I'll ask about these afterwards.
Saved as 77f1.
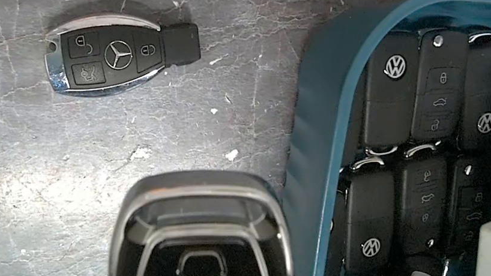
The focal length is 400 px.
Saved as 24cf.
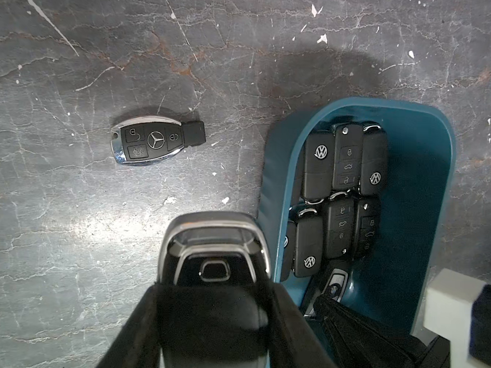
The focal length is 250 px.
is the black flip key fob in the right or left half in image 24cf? Right
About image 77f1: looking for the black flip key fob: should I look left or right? Right
